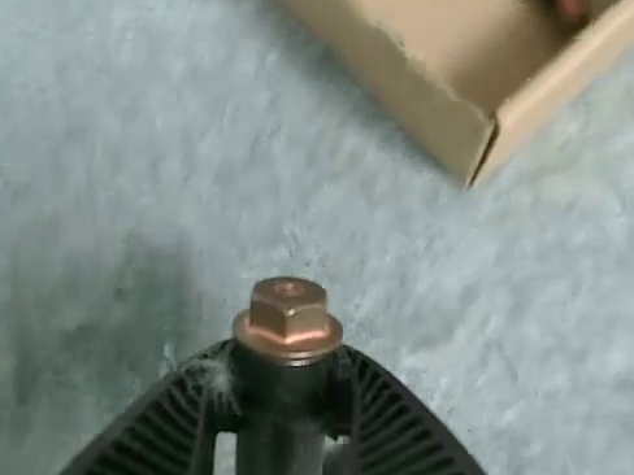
The distance between the camera and the spot at pixel (x=567, y=73) comes out to 6.5in.
The depth of the held bolt at pixel (x=289, y=314) is 4.1in.
The z-distance from the camera to the black sleeve at pixel (x=278, y=434) is 4.2in.
The range from the camera to the spot at pixel (x=1, y=454) is 7.9in.
Along the camera's viewing axis, the spot at pixel (x=357, y=328) is 7.9in out.
The distance from the camera to the spot at pixel (x=334, y=345) is 4.2in.
By my estimate, the spot at pixel (x=590, y=340) is 7.6in from the camera.
